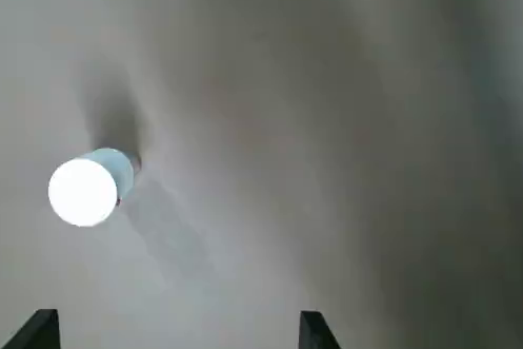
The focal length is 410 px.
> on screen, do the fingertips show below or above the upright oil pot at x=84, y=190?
below
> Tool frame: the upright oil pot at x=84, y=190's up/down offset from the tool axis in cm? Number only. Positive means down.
-2.0
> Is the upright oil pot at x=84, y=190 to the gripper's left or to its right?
left
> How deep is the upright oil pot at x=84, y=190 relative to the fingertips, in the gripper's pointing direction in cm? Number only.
20.2
